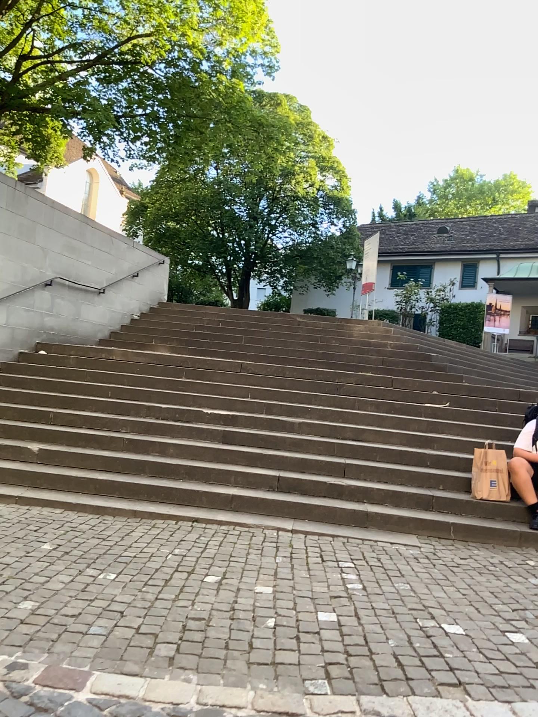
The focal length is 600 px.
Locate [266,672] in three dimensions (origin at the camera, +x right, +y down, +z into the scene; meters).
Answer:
(-0.01, 1.40, 2.60)

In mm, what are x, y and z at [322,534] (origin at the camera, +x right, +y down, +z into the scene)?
(427, 1448, 4676)

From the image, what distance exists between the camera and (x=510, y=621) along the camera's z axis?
129 inches

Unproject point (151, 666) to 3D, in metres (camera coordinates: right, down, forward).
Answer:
(-0.50, 1.36, 2.56)

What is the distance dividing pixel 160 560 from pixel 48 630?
1.09m

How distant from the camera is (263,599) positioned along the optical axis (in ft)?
11.0

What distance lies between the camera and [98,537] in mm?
4211

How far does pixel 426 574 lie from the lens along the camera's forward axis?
155 inches

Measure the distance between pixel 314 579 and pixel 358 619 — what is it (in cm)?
55

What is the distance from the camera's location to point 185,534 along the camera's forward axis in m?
4.45

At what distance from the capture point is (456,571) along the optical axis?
4.05m

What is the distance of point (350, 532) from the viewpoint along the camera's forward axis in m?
4.80

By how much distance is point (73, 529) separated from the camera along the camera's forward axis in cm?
434

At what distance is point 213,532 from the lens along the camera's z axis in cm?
457
